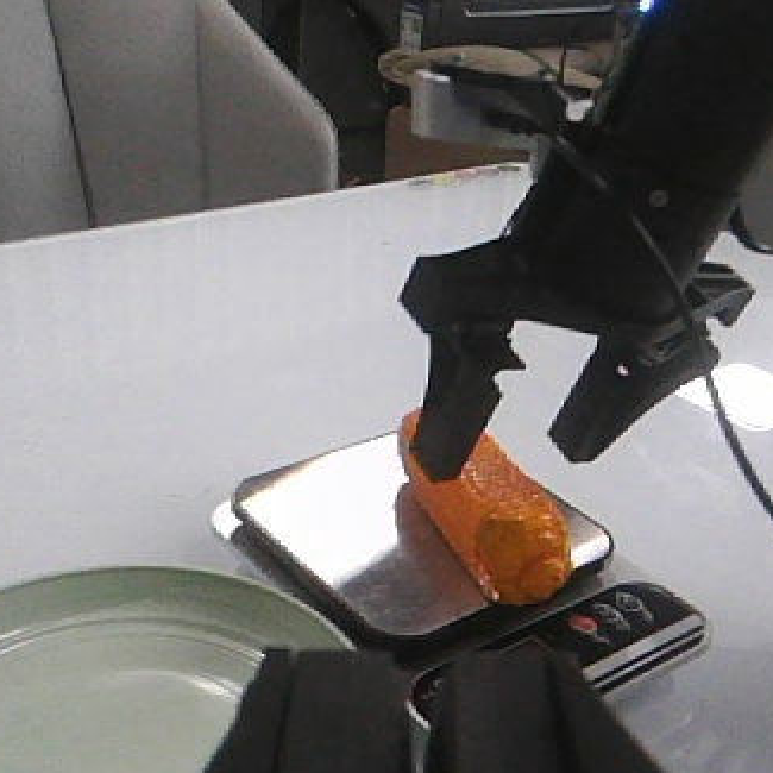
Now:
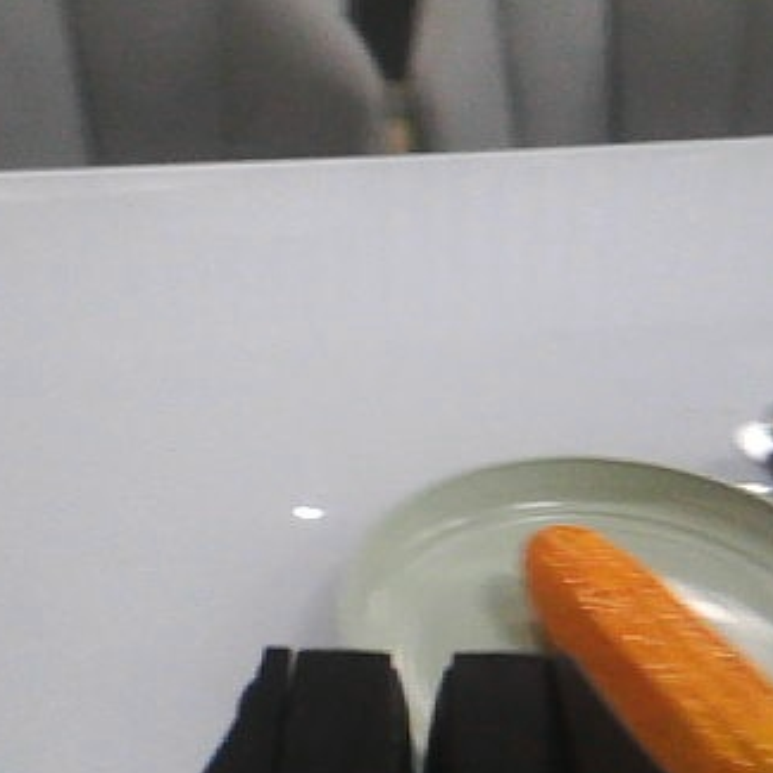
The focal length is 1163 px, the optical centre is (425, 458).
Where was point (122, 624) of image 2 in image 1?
out of view
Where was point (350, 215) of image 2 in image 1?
out of view
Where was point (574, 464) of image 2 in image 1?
[50, 580]
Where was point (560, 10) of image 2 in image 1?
[8, 96]
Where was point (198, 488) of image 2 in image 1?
out of view
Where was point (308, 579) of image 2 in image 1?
out of view
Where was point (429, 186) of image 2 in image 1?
out of view
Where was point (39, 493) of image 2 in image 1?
out of view
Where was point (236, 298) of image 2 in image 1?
out of view
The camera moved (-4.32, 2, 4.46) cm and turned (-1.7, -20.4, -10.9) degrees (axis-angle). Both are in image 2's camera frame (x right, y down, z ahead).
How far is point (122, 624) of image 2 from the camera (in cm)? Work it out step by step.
In image 1: out of view, so can't triangulate
Estimated depth ≈ 43.2 cm
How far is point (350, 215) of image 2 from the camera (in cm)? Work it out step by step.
In image 1: out of view, so can't triangulate
Estimated depth ≈ 78.6 cm
